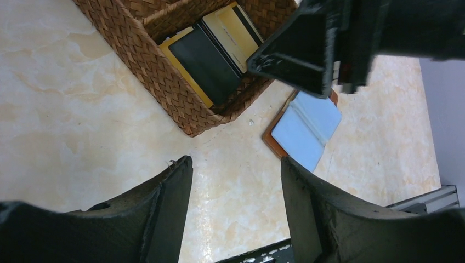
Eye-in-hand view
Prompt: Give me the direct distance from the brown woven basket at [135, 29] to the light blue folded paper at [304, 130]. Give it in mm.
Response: 265 mm

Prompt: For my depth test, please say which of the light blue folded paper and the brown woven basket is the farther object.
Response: the light blue folded paper

